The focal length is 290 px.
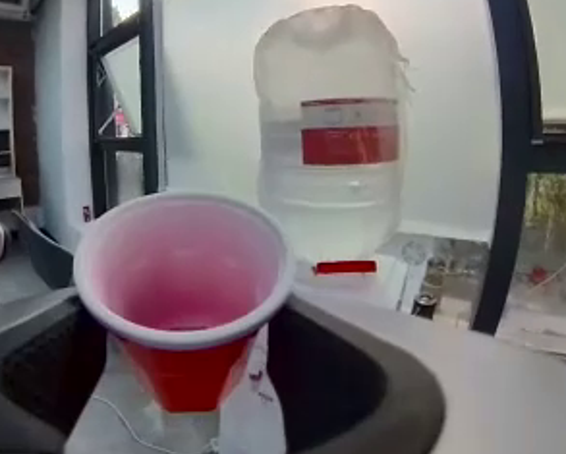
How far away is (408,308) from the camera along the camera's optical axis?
1.001m

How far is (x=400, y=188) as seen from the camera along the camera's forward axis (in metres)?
0.515

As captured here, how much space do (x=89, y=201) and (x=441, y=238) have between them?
8.389 ft

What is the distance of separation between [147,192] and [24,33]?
2631 mm

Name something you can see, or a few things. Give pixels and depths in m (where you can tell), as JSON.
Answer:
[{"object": "big clear bottle", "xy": [331, 134]}, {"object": "red tap", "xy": [348, 269], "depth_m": 0.522}]

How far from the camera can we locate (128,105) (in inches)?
71.65

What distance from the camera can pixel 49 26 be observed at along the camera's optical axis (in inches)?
65.63

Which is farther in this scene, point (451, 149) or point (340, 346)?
point (451, 149)

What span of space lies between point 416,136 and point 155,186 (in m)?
1.424

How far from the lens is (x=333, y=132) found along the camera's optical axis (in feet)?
1.410

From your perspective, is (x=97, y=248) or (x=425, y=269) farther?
(x=425, y=269)

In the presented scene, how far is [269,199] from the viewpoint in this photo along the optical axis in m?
0.520

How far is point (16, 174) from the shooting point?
224.3 cm

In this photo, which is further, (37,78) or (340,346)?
(37,78)

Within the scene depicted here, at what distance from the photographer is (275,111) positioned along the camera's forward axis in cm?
45.8

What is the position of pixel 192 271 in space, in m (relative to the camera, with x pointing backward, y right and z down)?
(-0.125, -0.038, 0.020)

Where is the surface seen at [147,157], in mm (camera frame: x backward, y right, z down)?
(-1626, -823, -409)

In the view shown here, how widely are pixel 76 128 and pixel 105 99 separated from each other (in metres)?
0.373
